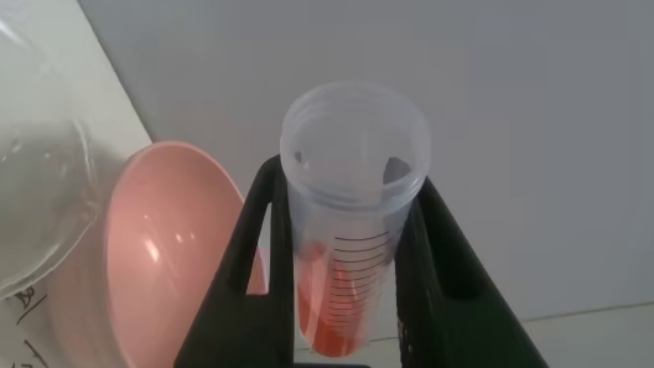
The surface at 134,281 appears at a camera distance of 24.2 cm.
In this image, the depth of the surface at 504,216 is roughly 31.6 cm.
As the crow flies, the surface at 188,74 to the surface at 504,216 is 26.1 cm.
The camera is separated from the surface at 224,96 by 29.5 cm.
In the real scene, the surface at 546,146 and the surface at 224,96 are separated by 23.3 cm, point to point.
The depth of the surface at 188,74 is 29.1 cm.
